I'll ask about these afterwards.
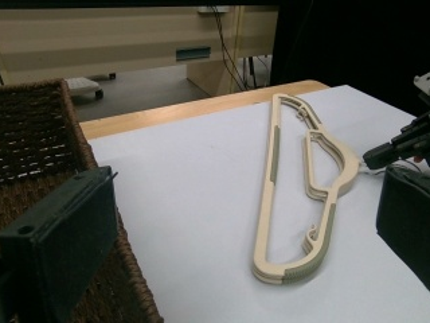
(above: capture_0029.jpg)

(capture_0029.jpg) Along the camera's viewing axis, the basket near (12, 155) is 334 mm out.
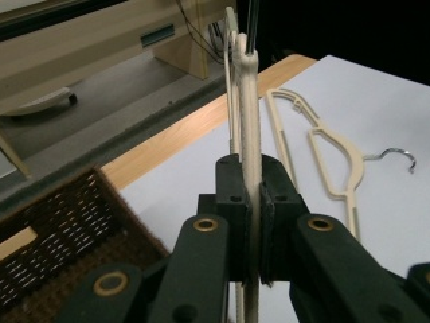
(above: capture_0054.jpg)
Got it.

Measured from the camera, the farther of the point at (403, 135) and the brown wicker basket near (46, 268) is the point at (403, 135).
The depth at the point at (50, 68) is 1277 mm.
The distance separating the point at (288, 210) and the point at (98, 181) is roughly 307 mm.
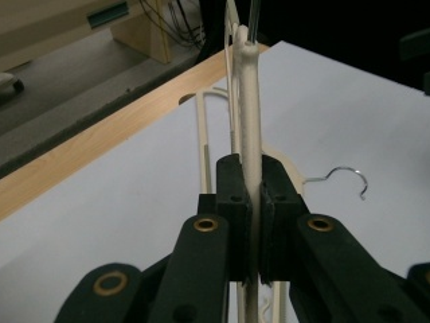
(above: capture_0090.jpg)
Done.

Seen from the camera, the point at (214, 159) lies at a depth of 407 mm.
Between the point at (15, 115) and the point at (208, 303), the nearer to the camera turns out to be the point at (208, 303).
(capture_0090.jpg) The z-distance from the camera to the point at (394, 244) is 311 mm.
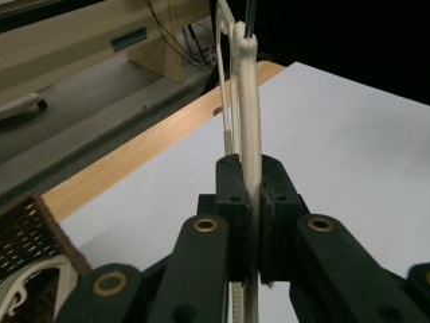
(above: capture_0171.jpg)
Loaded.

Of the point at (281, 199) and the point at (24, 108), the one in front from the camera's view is the point at (281, 199).
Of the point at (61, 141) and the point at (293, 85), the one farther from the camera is the point at (61, 141).
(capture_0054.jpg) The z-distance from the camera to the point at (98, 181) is 343 mm.
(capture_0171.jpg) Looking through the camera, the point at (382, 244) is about 370 mm away.
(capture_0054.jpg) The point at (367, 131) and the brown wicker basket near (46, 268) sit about 540 mm from each other.
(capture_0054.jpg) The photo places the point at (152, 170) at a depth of 497 mm.
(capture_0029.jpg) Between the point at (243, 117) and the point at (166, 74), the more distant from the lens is the point at (166, 74).
